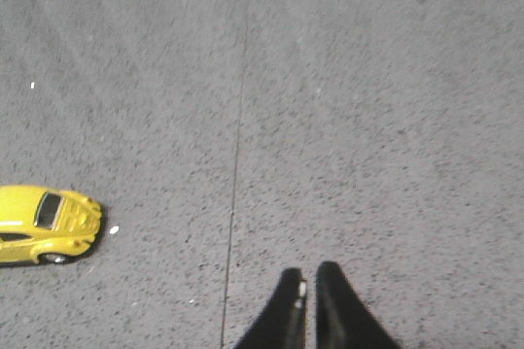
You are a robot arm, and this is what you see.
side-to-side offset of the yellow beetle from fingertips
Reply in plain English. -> Just about 0.163m left.
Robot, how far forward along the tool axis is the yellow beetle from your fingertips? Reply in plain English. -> Close to 0.169m.
